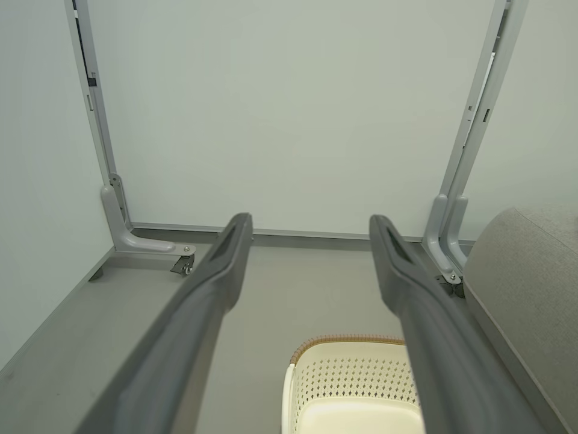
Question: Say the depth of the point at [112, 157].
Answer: Measured from the camera, the point at [112, 157] is 0.815 m away.

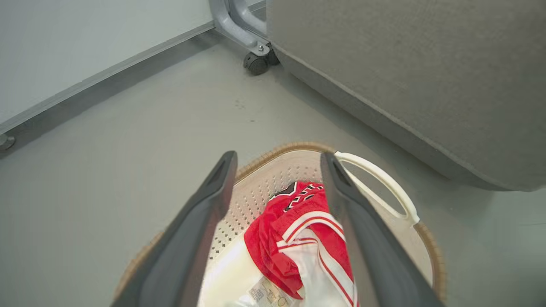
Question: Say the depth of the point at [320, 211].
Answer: Measured from the camera, the point at [320, 211] is 0.277 m away.

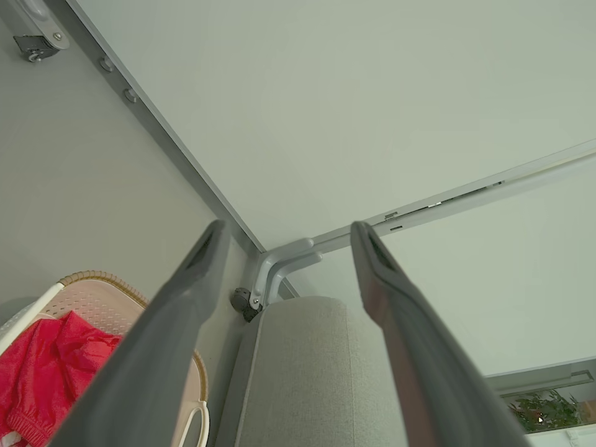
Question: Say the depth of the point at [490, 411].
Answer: Measured from the camera, the point at [490, 411] is 0.052 m away.

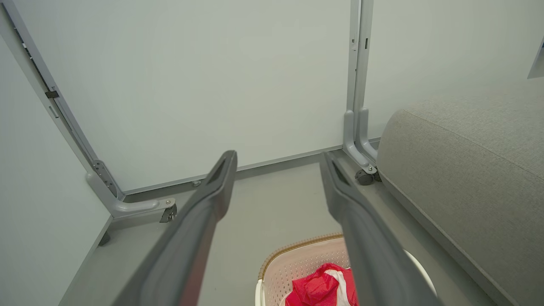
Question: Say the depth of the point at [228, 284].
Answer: Measured from the camera, the point at [228, 284] is 0.543 m away.

